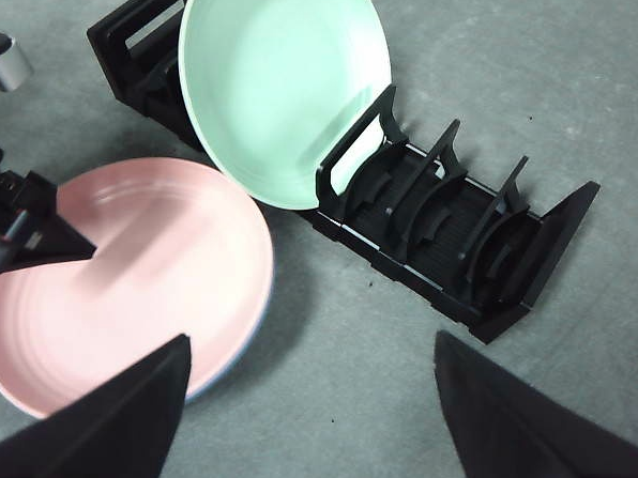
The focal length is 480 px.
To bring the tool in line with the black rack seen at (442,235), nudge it right.
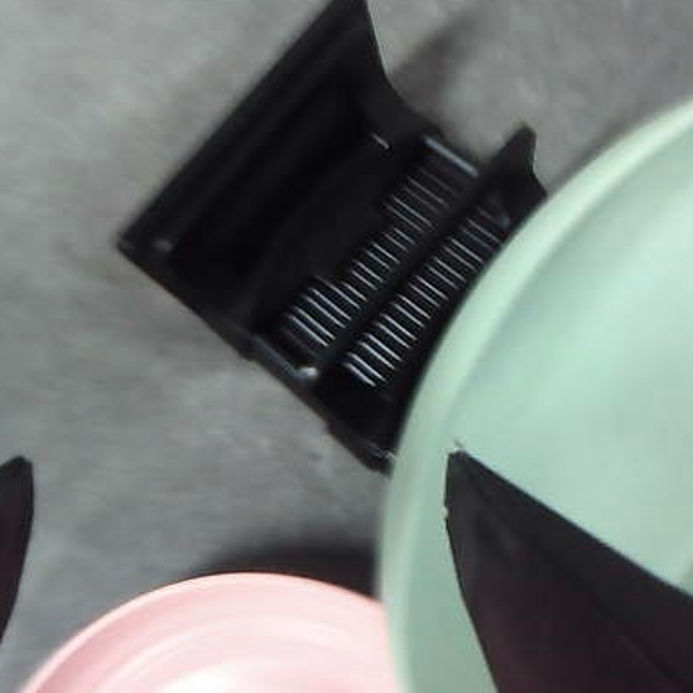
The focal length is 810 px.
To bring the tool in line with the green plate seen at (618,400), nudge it right.
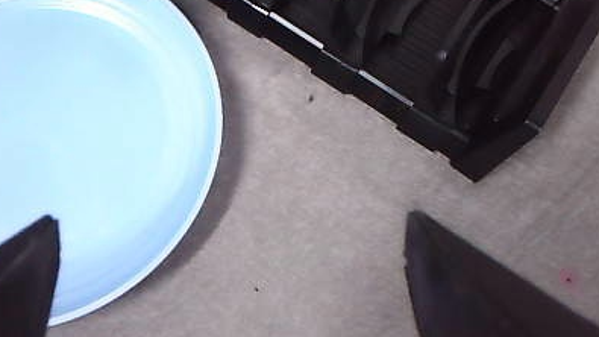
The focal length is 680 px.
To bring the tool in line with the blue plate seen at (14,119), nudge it left.
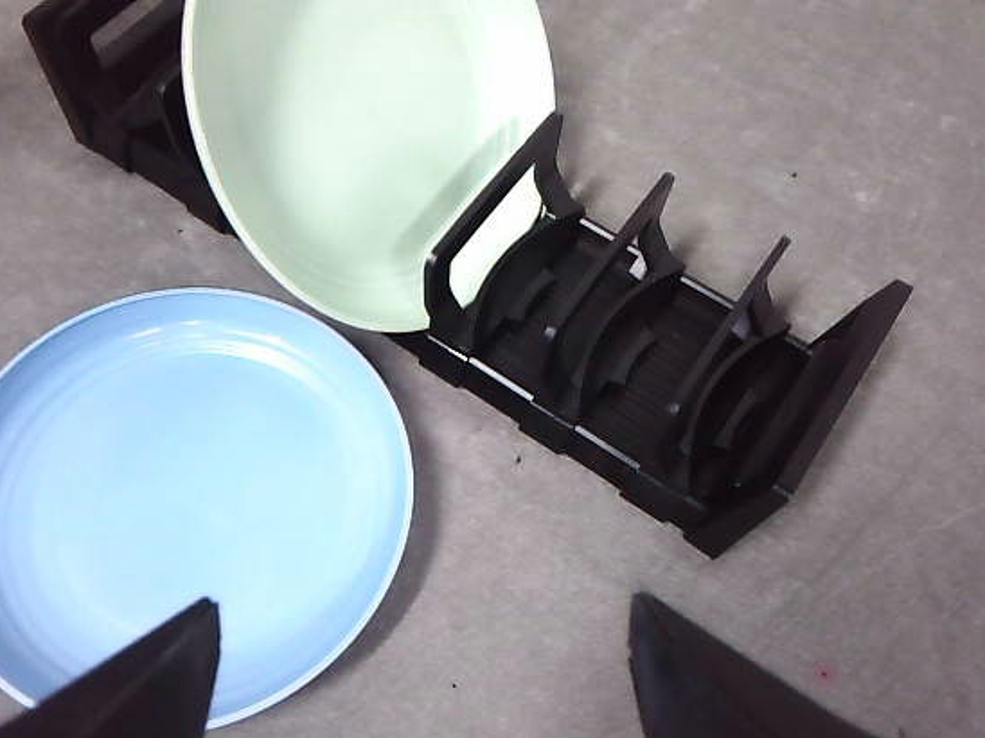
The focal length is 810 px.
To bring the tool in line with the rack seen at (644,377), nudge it right.
